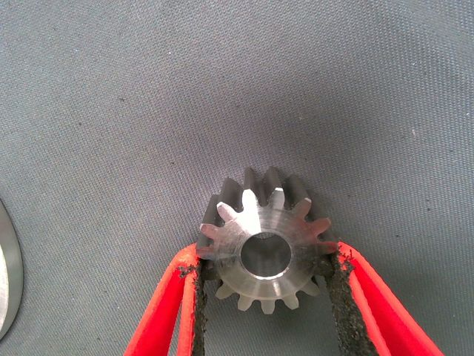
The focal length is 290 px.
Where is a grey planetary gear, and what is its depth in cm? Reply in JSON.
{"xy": [261, 244], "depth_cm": 9.3}
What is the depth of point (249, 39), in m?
0.088
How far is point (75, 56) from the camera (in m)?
0.091
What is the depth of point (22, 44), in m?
0.090
